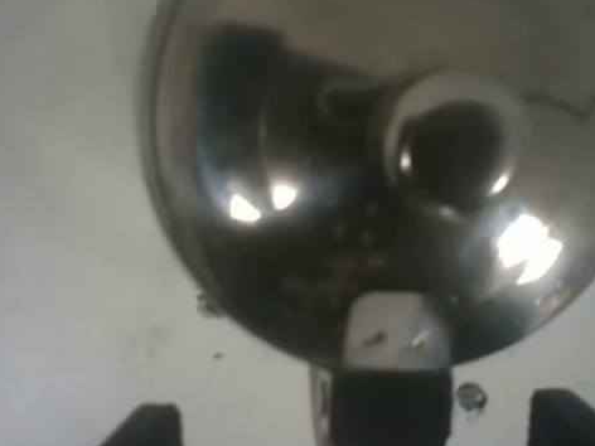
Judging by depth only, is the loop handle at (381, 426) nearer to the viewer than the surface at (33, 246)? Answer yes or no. yes
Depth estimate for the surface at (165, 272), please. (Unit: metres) ~0.211m
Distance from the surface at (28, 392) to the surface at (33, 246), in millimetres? ~41mm
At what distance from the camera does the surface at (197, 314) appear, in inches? ~8.4in
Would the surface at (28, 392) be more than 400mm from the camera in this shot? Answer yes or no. no
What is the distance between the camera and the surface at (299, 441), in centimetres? ~22.5cm
